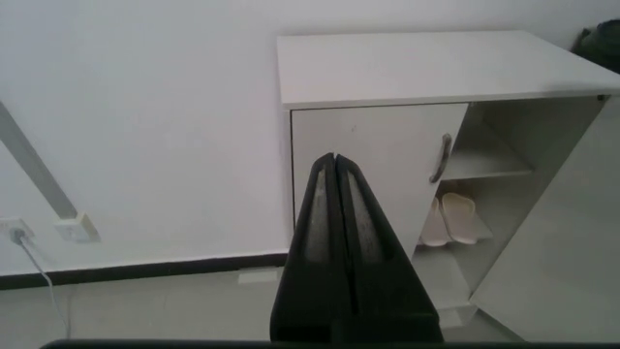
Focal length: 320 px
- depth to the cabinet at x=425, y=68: 48.3 centimeters
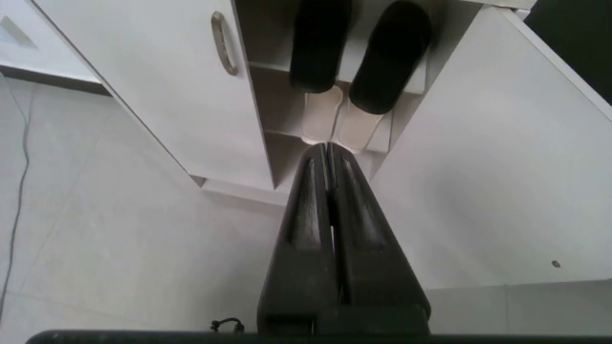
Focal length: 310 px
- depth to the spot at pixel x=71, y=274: 101.7 centimeters
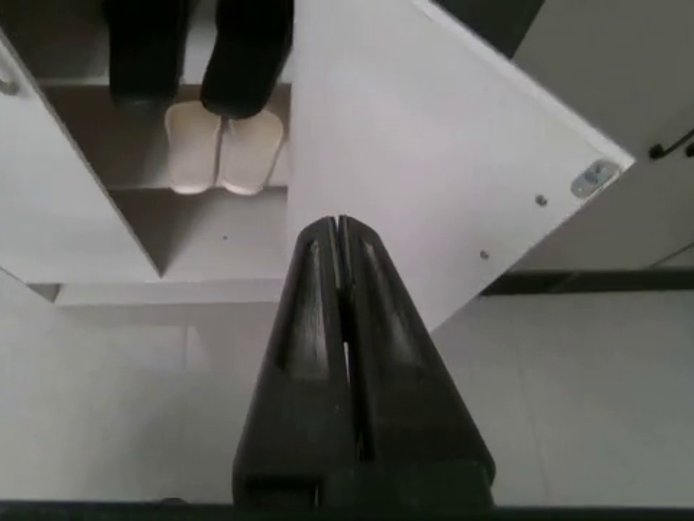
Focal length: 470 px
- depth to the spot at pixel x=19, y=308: 98.6 centimeters
